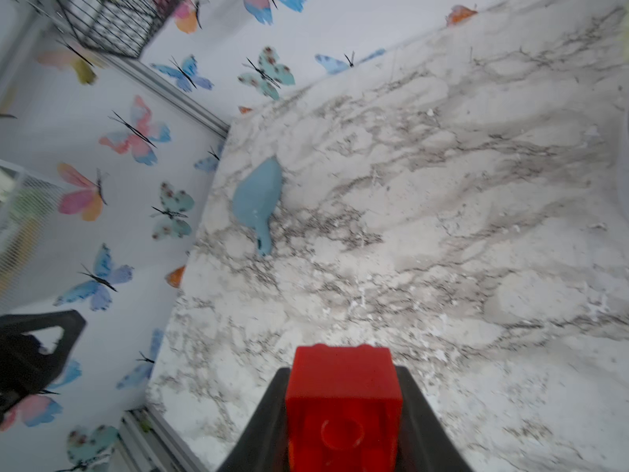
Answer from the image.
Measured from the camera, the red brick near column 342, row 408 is 7 centimeters away.
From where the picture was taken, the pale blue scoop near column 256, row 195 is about 55 centimeters away.
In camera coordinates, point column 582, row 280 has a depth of 21 centimeters.
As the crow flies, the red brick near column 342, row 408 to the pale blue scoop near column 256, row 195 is 51 centimeters.
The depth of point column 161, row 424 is 58 centimeters.
